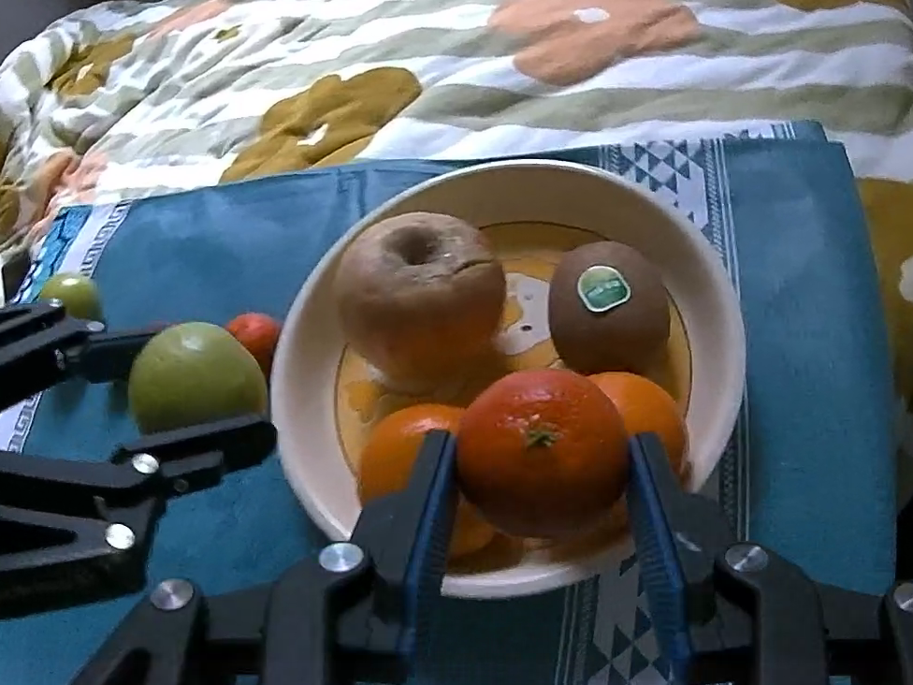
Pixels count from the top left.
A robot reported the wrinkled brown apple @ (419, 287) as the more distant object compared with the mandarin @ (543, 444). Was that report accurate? yes
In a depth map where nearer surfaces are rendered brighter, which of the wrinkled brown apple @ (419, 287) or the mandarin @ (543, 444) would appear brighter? the mandarin
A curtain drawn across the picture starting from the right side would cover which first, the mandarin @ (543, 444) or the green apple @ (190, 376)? the mandarin
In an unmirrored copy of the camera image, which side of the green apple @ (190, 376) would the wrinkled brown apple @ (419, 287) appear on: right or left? right
